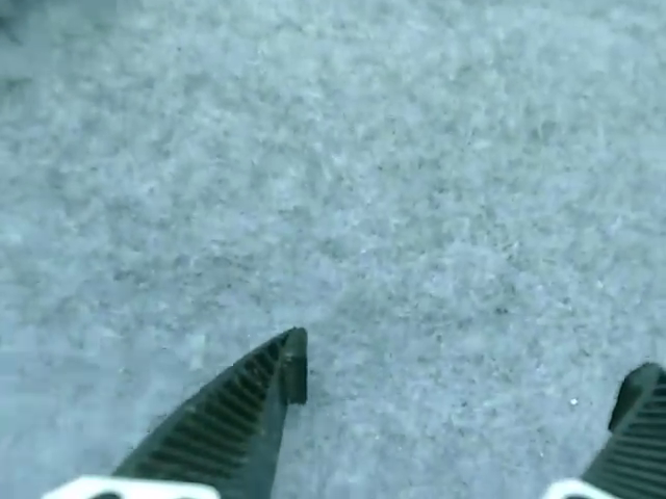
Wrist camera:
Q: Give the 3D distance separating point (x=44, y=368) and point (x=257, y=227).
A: Just about 63 mm.
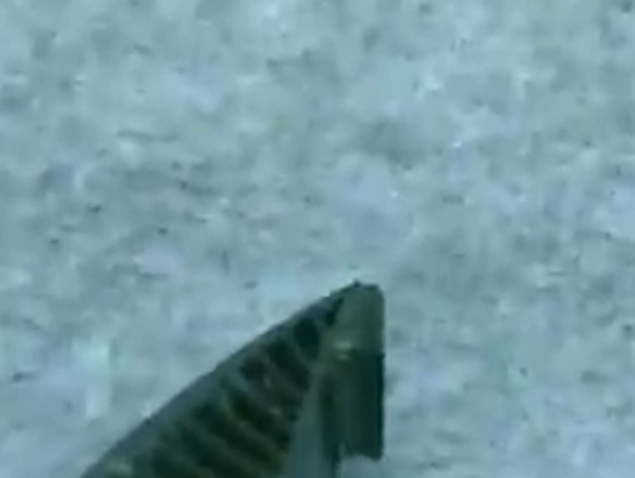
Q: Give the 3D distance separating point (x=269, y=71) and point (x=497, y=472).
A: Just about 57 mm.
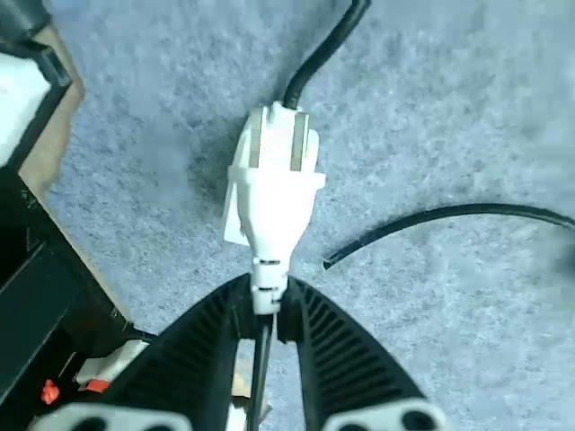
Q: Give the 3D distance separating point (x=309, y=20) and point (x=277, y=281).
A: Just about 83 mm.
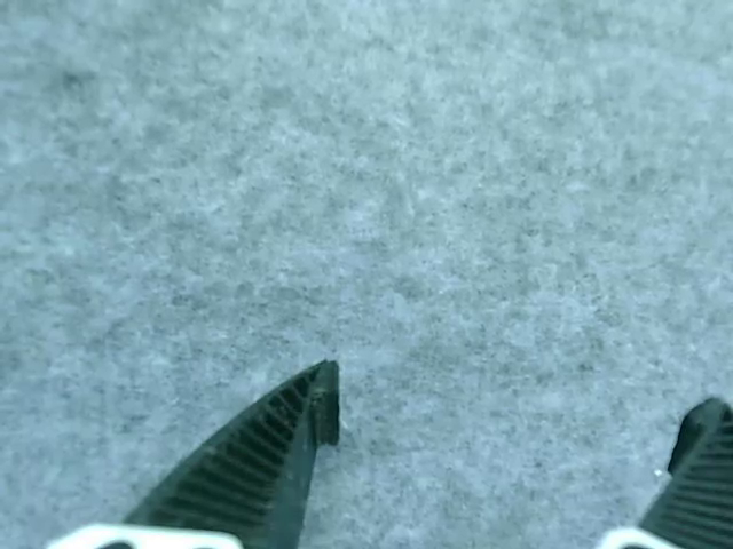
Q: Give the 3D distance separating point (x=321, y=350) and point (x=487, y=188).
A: Just about 60 mm.
